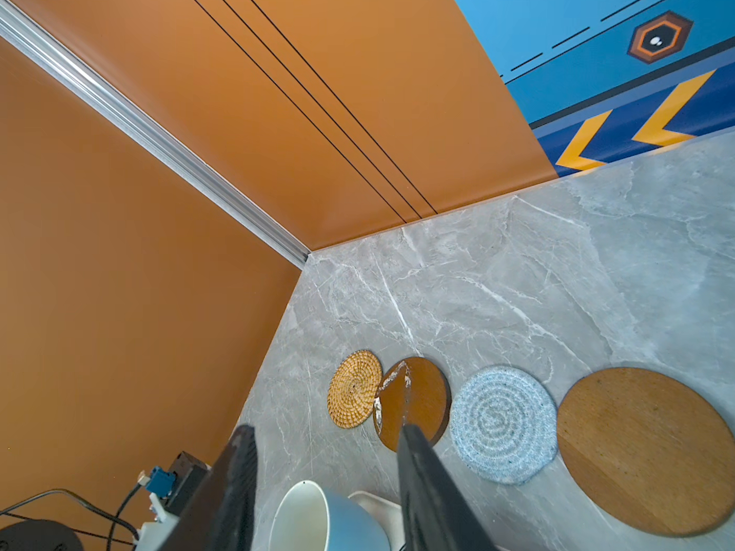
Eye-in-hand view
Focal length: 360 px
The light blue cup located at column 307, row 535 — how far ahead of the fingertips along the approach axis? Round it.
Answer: 5 inches
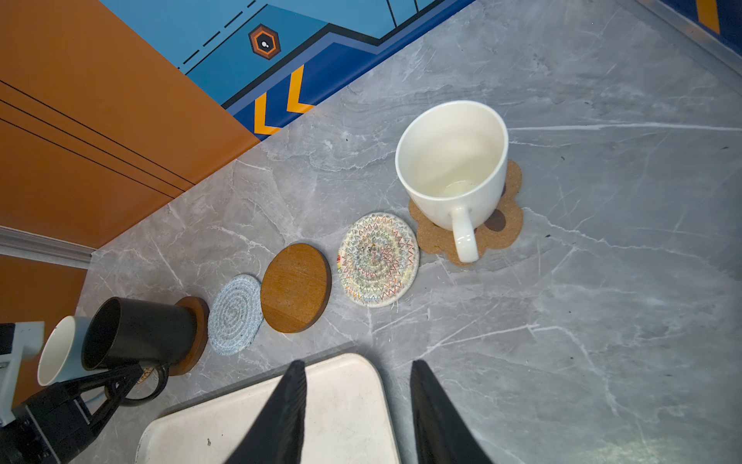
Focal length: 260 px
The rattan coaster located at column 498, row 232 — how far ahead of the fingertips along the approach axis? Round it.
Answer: 6 inches
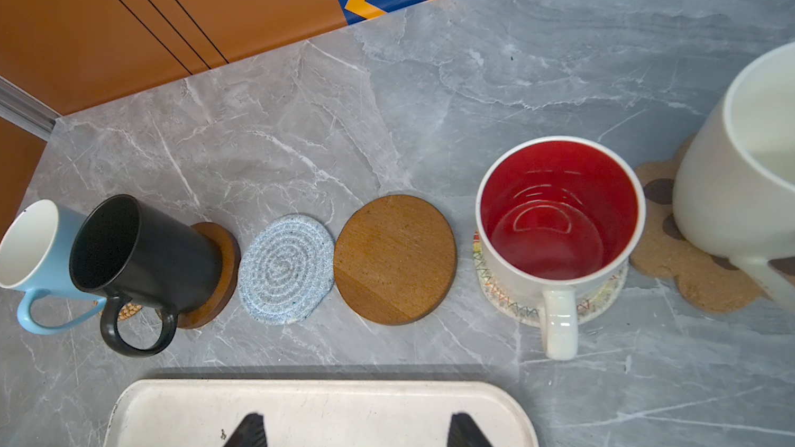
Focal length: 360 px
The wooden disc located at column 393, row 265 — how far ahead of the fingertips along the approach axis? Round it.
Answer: 8 inches
